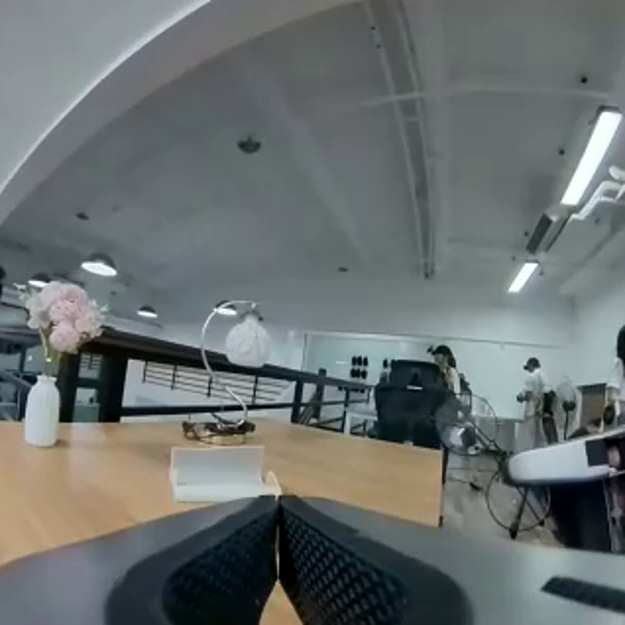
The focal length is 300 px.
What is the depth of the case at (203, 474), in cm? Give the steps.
Actual size ≈ 16.4 cm
Opposite edges: (169, 476), (264, 472)
Apparent size = √((264 - 169)² + (476 - 472)²) = 95 px
Distance = focal length · actual size / apparent size = 300 · 16.4 / 95 = 51.8 cm
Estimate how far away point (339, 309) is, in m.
5.578
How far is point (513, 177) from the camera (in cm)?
258.0
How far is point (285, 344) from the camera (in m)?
5.668
